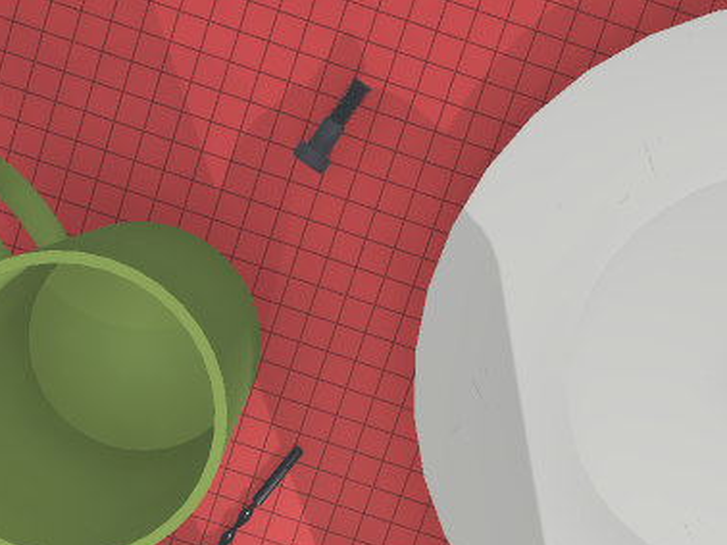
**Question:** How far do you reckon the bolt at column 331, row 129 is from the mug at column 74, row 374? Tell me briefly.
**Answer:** Straight line: 4.7 inches.

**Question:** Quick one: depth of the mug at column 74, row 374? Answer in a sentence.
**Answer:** The depth is 13.4 inches.

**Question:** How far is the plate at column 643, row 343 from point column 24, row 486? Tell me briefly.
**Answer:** Around 7.9 inches.

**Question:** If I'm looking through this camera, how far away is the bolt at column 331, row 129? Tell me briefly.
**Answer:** Depth: 12.8 inches.

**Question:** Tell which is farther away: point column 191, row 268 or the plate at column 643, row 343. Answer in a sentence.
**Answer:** The more distant is the plate at column 643, row 343.

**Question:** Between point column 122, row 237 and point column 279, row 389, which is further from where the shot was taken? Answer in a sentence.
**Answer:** I think point column 279, row 389.

